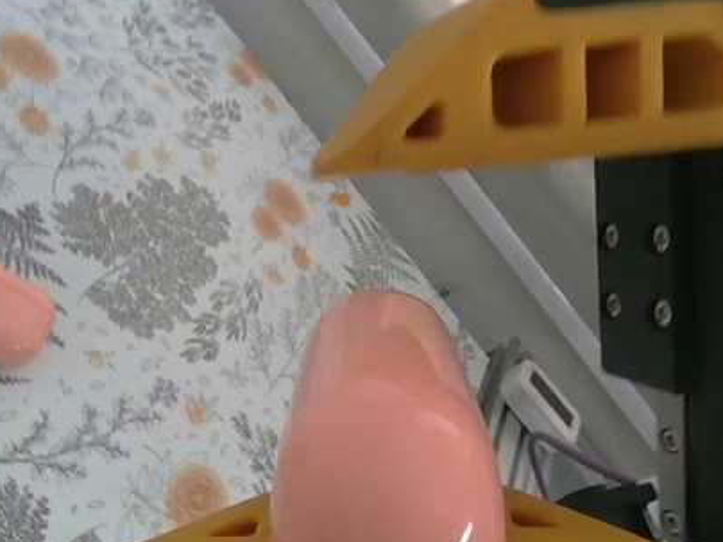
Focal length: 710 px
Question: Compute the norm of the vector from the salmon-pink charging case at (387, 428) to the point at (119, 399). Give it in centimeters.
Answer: 34.9 centimeters

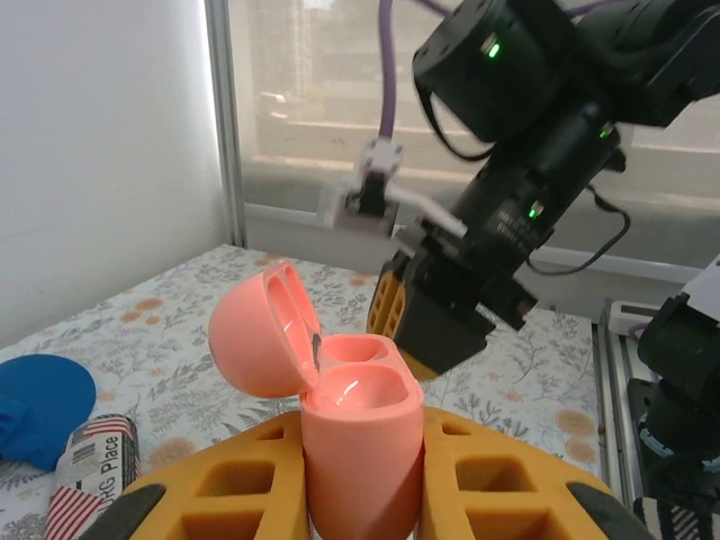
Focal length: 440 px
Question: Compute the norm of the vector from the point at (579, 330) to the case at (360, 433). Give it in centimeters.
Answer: 66.3 centimeters

